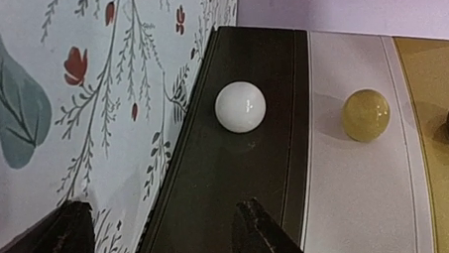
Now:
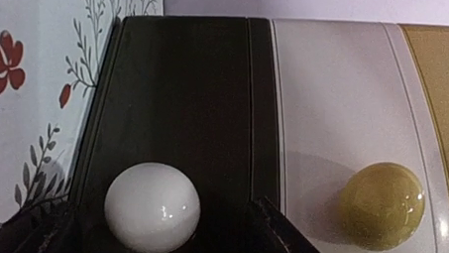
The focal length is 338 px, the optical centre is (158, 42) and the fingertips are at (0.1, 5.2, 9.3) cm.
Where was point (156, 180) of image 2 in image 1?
[244, 87]
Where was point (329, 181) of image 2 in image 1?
[337, 108]
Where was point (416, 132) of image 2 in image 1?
[395, 90]
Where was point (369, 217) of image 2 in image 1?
[355, 116]
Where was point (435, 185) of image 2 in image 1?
[407, 119]
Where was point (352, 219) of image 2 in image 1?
[347, 119]
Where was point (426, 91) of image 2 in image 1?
[404, 70]
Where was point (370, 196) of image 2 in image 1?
[355, 104]
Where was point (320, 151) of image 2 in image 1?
[333, 94]
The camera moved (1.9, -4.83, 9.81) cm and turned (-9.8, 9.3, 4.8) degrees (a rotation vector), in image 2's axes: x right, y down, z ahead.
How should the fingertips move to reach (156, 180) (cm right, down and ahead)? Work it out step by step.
Same point in image 1: (244, 87)
Lens distortion: small
Corrected for the turn = (244, 87) rotated by (9.8, -9.3, -4.8) degrees = (188, 24)
Parallax in y = 24 - 180 = -156 px
Pixels from centre = 24 - 42 = -18 px
Depth = (focal length * move down - pixels from centre * move ahead) / parallax = (338 * (-4.83) - (-18) * 9.81) / (-156) = (-1632.54 - (-176.58)) / (-156) = -1455.96 / (-156) = 9.3 cm
Right of the camera ≈ 0.0 cm
Down from the camera ≈ 4.0 cm
Offset = (right, down, depth) - fingertips = (0.0, 4.0, 9.3) - (0.1, 5.2, 9.3) = (-0.1, -1.2, 0.0) cm
Between the fingers? maybe
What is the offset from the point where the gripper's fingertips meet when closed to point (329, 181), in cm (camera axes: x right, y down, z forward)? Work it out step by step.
Same point in image 1: (337, 108)
Lens distortion: noticeable, but triangulation still works here
Corrected for the turn = (337, 108) rotated by (9.8, -9.3, -4.8) degrees = (272, 35)
Parallax in y = 35 - 181 = -146 px
Pixels from centre = 35 - 42 = -7 px
Depth = (focal length * move down - pixels from centre * move ahead) / parallax = (338 * (-4.83) - (-7) * 9.81) / (-146) = (-1632.54 - (-68.67)) / (-146) = -1563.87 / (-146) = 10.7 cm
Right of the camera ≈ 6.4 cm
Down from the camera ≈ 5.1 cm
Offset = (right, down, depth) - fingertips = (6.4, 5.1, 10.7) - (0.1, 5.2, 9.3) = (6.3, -0.1, 1.4) cm
Between the fingers? no
